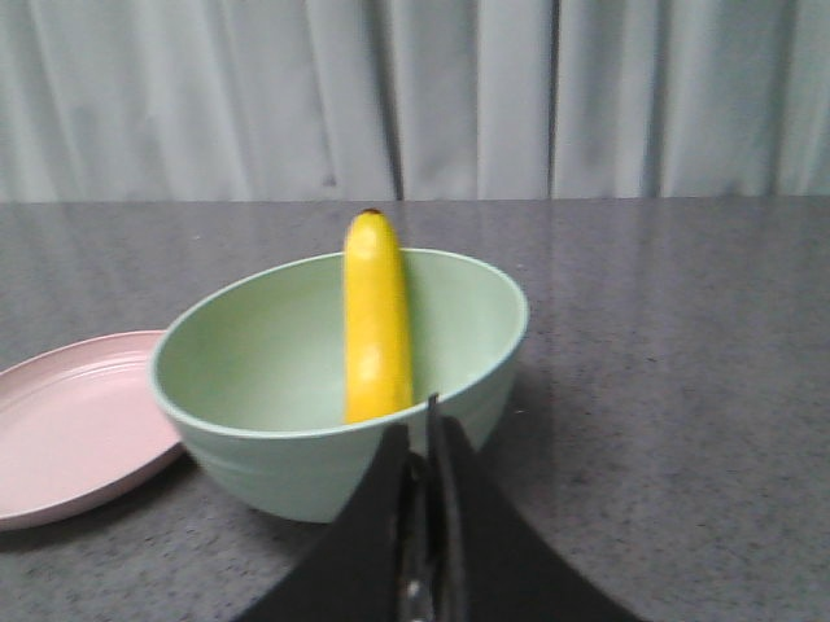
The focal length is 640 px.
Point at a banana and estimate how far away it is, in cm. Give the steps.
Pixel: (379, 359)
Edges: (345, 315), (407, 315)
Size in pixels = 407 − 345 = 62 px
Actual size ≈ 3.9 cm
Depth = focal length × actual size / size in pixels = 640 × 3.9 / 62 = 40.3 cm
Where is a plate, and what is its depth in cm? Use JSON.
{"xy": [84, 433], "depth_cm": 44.3}
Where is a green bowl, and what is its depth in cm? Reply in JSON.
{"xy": [247, 369], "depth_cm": 40.6}
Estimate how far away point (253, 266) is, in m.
0.698
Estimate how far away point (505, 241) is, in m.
0.682
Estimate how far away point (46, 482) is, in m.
0.399
